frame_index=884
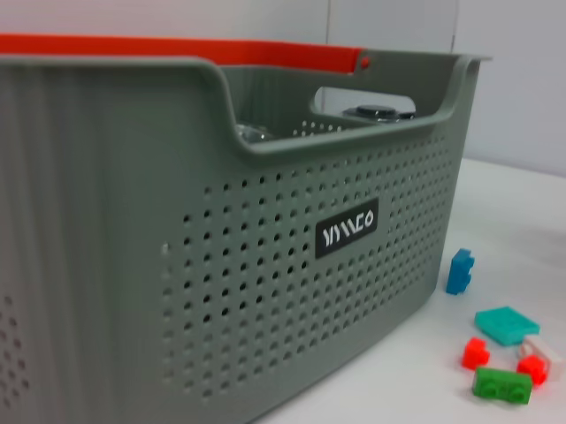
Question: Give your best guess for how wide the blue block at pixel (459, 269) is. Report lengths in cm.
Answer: Roughly 1.9 centimetres.

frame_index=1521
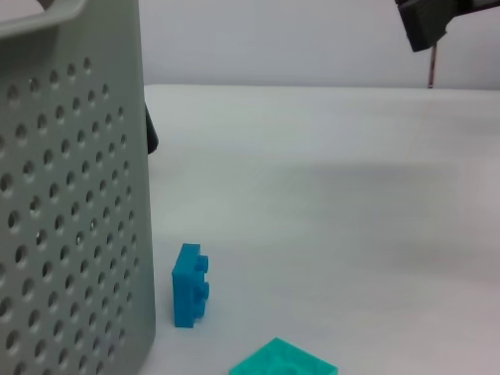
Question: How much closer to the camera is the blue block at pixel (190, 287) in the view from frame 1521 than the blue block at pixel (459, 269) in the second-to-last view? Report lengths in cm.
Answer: 15.8 centimetres.

